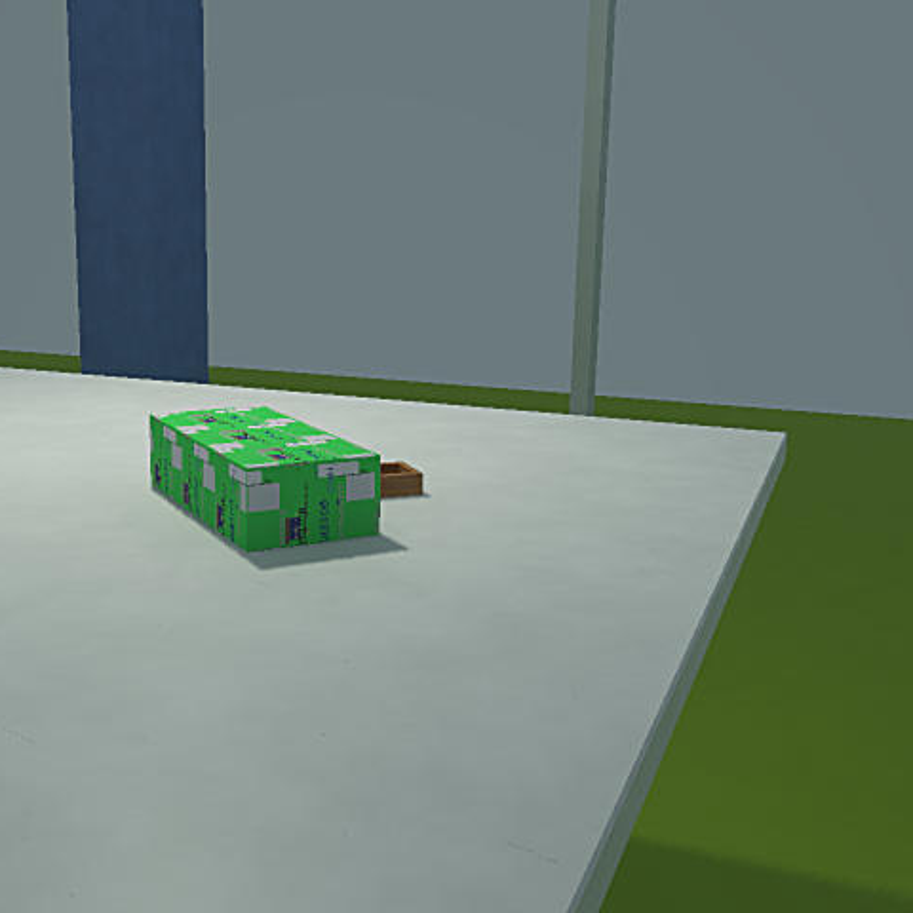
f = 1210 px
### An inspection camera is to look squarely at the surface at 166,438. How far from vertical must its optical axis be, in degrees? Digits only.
89

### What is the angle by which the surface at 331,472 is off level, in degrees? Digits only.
90

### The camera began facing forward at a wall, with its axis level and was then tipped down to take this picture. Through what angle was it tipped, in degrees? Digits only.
12

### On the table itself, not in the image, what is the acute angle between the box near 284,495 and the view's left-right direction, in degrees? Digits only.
59

